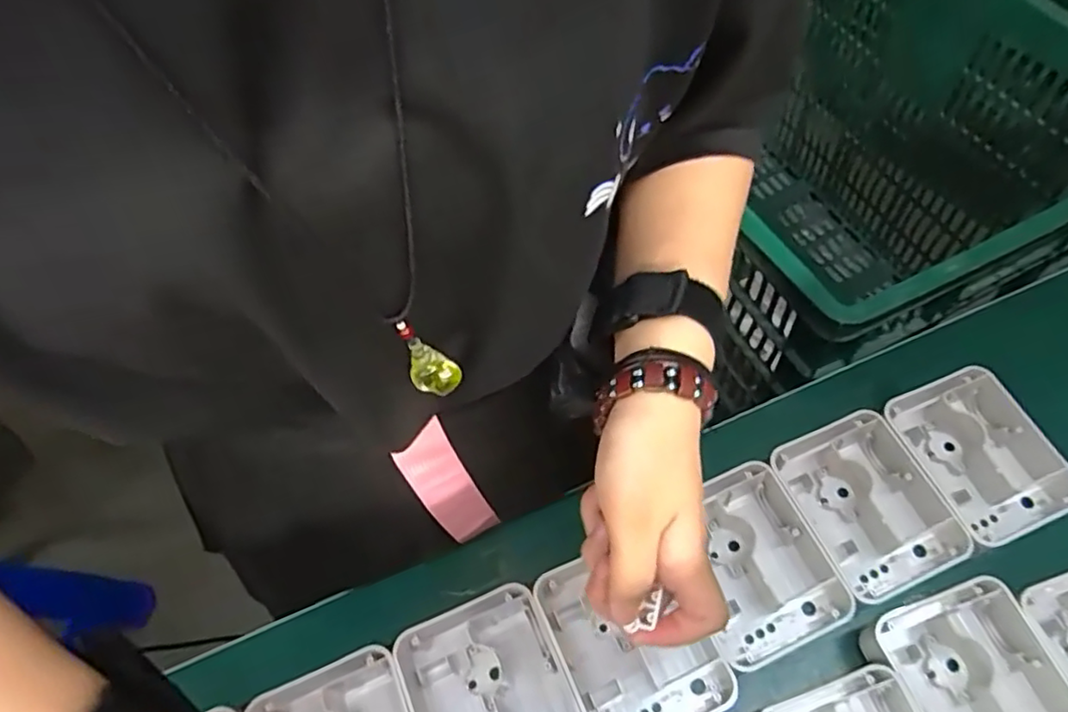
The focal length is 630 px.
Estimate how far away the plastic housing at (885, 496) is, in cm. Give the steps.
Endpoints: (822, 428), (922, 582)
Real size ≈ 13.7 cm
Size in pixels = √((922 - 822)² + (582 - 428)²) = 184 px
Depth = focal length × real size / size in pixels = 630 × 13.7 / 184 = 46.9 cm
